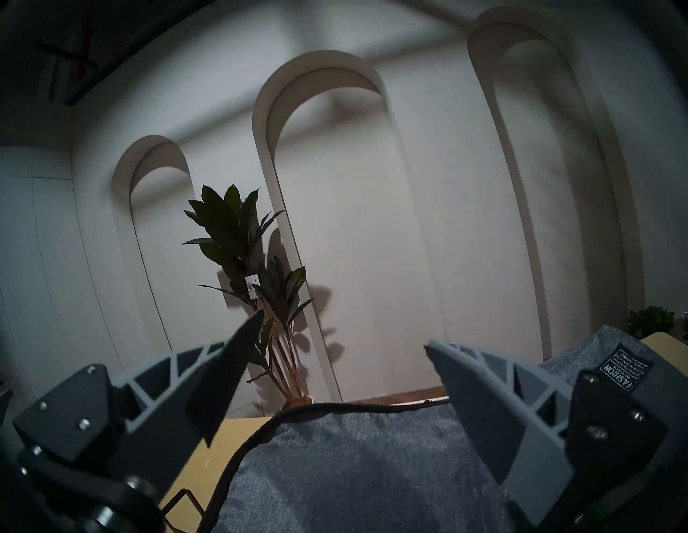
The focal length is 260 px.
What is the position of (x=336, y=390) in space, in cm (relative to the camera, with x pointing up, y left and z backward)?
(-84.1, 2.6, -173.9)

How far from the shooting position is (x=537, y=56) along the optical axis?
4.212 ft

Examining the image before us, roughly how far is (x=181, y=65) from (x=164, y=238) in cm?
124.0

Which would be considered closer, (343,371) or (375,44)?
(375,44)

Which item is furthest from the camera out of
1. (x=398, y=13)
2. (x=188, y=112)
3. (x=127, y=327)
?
(x=127, y=327)

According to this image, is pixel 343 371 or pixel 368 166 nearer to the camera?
pixel 368 166

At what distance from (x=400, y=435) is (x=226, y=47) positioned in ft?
6.973

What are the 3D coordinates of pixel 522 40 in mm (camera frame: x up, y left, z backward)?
(1450, -1168, -1284)

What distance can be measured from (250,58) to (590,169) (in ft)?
7.202

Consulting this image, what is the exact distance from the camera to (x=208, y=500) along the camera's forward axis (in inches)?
12.92

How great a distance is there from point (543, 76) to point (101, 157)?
3172 mm

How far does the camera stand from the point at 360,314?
1.694 metres

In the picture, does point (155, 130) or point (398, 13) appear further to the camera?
point (155, 130)

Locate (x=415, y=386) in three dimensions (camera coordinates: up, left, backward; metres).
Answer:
(-0.802, -0.502, -1.686)

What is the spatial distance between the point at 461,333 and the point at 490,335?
163mm

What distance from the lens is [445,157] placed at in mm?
1315

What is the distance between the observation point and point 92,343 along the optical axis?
5.528ft

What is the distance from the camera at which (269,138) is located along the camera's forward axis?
1655 millimetres

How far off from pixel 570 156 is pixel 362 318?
5.386ft

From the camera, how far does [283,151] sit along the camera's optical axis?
165.1 centimetres

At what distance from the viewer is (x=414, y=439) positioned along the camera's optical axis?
0.781 ft

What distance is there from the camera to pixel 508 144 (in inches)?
55.49

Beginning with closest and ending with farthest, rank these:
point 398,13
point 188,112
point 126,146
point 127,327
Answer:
point 398,13 → point 188,112 → point 126,146 → point 127,327
